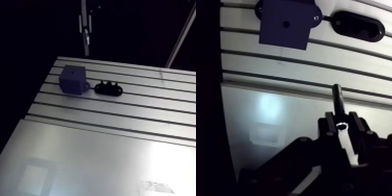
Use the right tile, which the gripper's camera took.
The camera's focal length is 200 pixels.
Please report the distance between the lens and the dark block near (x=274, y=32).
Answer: It's about 28.7cm away.
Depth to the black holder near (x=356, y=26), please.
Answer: Roughly 32.6cm from the viewpoint.
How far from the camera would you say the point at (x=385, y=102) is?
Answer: Somewhere near 46.0cm.
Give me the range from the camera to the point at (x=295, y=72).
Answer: Around 41.7cm.
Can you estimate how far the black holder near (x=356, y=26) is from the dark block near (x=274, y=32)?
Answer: Somewhere around 14.7cm.
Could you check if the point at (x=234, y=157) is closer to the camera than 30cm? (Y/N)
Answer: N
